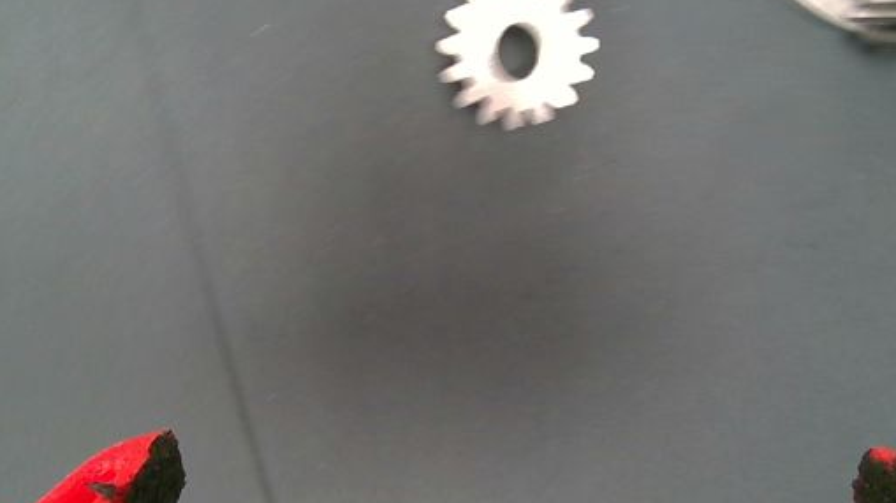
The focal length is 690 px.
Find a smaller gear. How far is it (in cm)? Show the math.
Position in the image: (511, 0)
Opposite edges: (455, 63), (580, 34)
Span in the image = √((580 - 455)² + (63 - 34)²) = 128 px
Actual span ≈ 3.7 cm
Depth = focal length · actual span / span in the image = 690 · 3.7 / 128 = 19.9 cm
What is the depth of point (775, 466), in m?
0.303
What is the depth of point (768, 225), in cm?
26.0
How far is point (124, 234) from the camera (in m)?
0.227
